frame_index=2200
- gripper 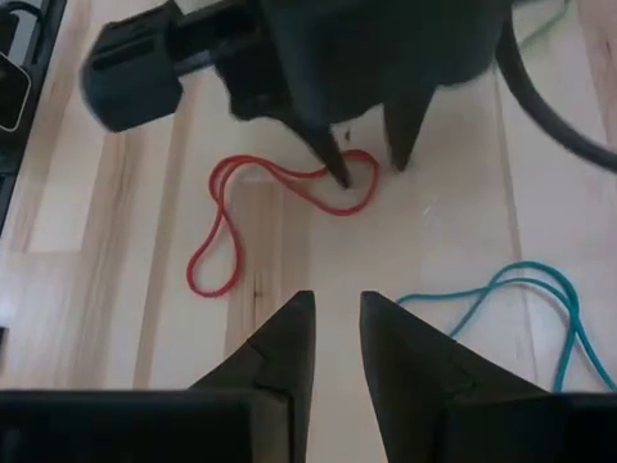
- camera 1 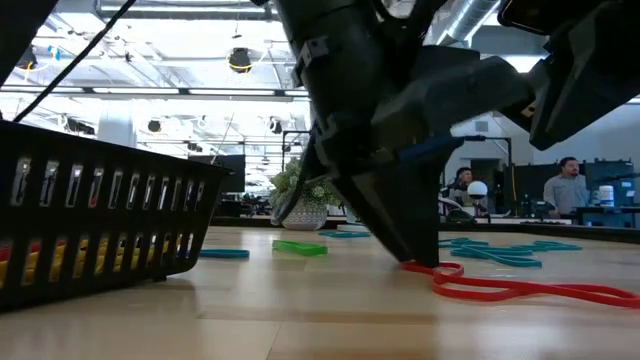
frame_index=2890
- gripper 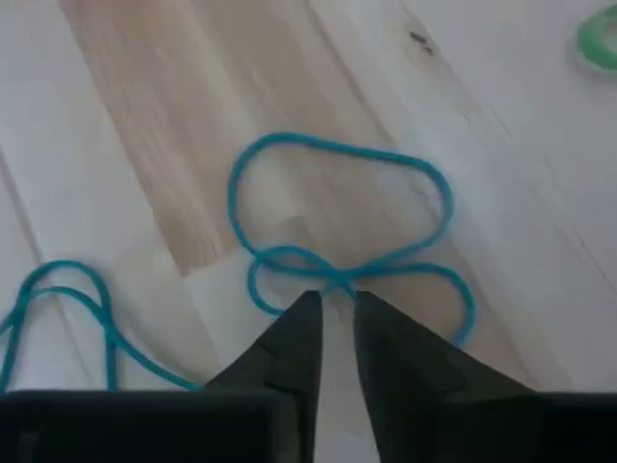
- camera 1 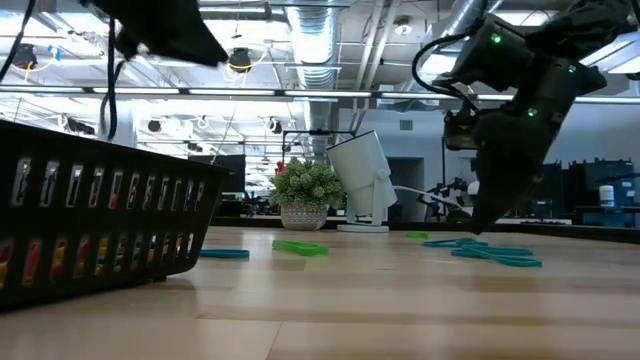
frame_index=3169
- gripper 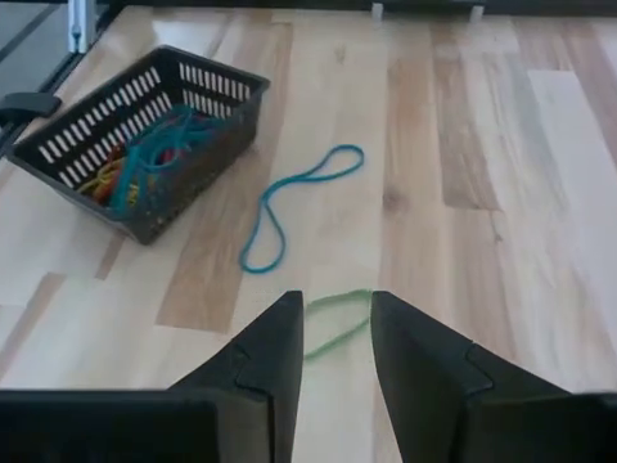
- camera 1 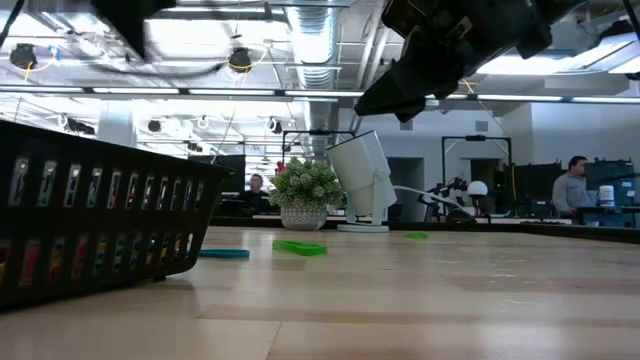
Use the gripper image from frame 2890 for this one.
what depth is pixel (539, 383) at 114 mm
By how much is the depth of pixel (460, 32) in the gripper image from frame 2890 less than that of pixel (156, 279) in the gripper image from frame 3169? 139 mm
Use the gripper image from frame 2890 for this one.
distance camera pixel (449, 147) 126 mm
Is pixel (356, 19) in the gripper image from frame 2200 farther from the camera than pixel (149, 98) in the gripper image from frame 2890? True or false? False
